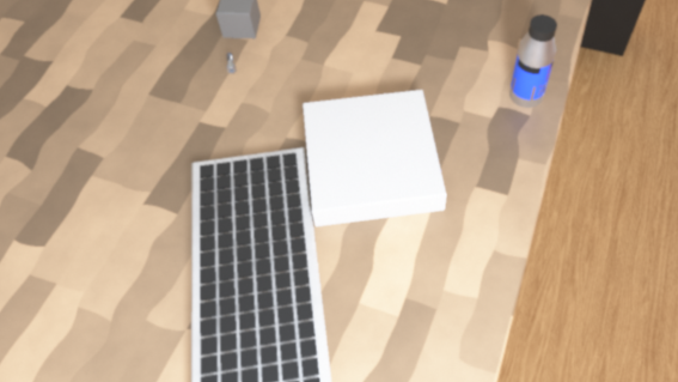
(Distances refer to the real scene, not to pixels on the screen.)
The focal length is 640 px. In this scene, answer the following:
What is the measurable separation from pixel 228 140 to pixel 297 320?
0.846ft

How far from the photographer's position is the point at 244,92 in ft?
2.733

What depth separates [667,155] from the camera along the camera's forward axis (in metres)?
1.845

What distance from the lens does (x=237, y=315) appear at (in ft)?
2.137

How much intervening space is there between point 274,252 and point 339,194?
0.301 feet

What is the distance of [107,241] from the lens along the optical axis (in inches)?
28.64

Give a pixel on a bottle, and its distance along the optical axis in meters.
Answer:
(533, 62), 0.722 meters

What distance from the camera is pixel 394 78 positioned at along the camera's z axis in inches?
32.62

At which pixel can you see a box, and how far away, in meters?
(372, 158), 0.721 meters

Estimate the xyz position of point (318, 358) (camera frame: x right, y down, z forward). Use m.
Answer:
(-0.019, 0.161, 0.620)

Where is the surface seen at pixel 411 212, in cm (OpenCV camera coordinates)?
(8.2, 2.4, 71.2)

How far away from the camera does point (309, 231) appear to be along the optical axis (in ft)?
2.288

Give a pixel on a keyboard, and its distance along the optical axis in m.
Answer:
[257,327], 0.642 m

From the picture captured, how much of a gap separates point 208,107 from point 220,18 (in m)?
0.127

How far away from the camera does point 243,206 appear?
0.718 metres

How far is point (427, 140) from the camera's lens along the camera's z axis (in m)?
0.729

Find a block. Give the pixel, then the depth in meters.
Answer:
(238, 14), 0.851 meters

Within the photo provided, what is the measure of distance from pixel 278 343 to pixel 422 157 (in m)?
0.255
